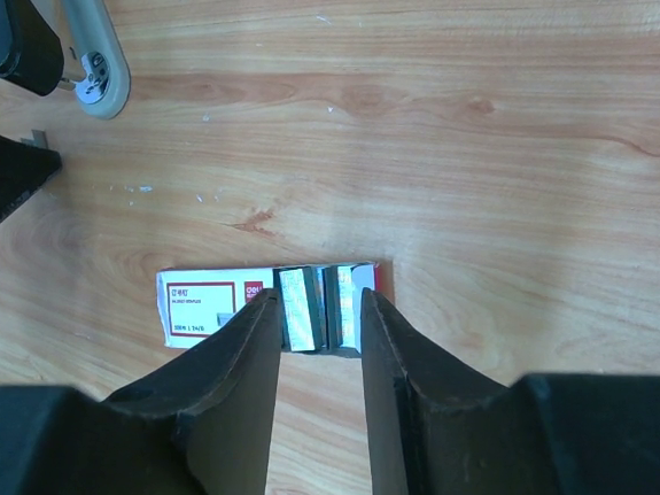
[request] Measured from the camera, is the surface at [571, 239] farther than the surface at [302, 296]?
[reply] No
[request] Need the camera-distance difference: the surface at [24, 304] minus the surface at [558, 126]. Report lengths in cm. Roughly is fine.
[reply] 14 cm
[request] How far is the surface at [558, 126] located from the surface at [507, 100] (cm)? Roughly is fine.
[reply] 2 cm
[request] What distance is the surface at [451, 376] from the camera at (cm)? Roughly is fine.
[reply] 8 cm
